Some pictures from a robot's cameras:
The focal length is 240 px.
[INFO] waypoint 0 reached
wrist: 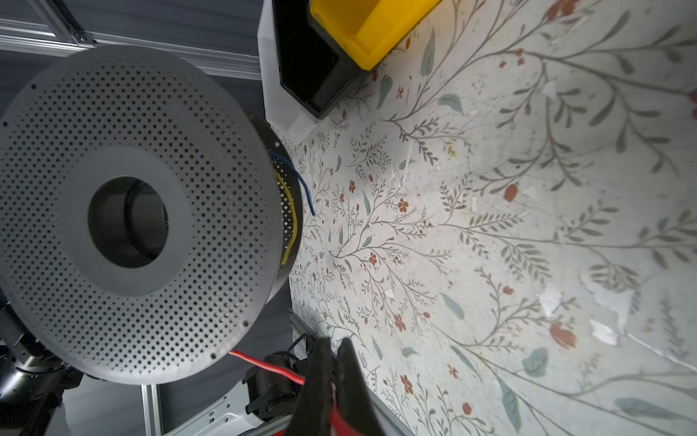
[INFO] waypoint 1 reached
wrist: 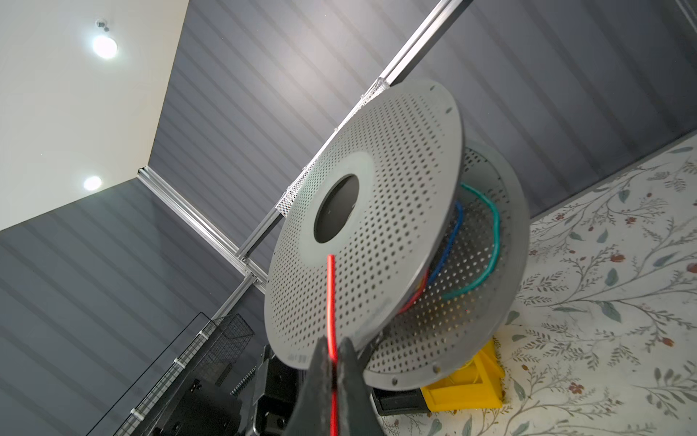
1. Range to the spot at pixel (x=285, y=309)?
7.0 in
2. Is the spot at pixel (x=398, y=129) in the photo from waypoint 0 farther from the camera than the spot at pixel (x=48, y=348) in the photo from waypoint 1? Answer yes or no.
No
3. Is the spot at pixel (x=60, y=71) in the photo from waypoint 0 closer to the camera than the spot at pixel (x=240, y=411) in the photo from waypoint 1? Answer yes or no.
Yes
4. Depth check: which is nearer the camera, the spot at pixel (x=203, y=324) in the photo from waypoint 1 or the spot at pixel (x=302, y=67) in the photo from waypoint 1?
The spot at pixel (x=302, y=67) in the photo from waypoint 1
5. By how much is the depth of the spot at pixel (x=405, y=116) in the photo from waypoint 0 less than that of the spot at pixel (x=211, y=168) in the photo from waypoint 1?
24.1 in
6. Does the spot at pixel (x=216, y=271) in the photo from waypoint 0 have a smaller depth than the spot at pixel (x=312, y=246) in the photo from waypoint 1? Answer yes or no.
Yes
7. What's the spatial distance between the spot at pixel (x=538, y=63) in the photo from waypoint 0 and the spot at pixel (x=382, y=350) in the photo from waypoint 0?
11.9 in
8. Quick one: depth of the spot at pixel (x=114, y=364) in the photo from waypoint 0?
6.3 in
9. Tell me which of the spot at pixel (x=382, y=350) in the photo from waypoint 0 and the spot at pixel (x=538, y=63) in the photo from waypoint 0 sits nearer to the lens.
The spot at pixel (x=538, y=63) in the photo from waypoint 0
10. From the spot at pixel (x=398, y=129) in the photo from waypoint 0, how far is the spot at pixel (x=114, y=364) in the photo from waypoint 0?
11.0 in
